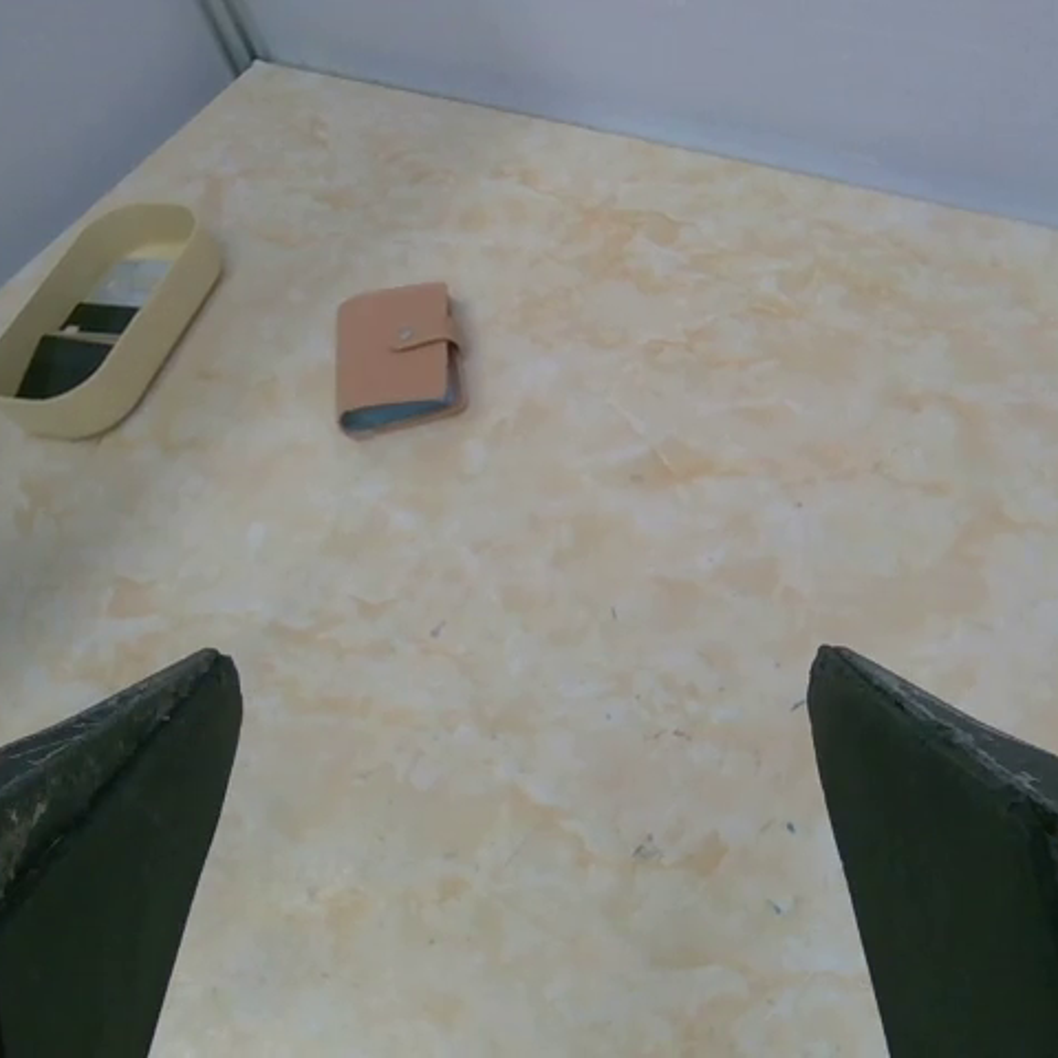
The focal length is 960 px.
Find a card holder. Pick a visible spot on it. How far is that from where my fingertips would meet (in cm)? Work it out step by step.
Where the fingertips would meet: pixel (523, 668), depth ≈ 14.9 cm
Card holder: pixel (397, 358), depth ≈ 56.9 cm
Forward = object depth - fingertip depth = 56.9 - 14.9 = 42.0 cm
Right of the fingertips ≈ -8.6 cm
Down from the fingertips ≈ -12.6 cm
Straight-line distance = √(forward² + right² + down²) = √(42.0² + (-8.6)² + (-12.6)²) = 44.7 cm
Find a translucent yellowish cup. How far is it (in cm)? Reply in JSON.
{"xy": [100, 316], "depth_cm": 67.7}
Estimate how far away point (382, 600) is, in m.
0.506
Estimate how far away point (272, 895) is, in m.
0.430
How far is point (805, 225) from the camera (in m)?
0.603
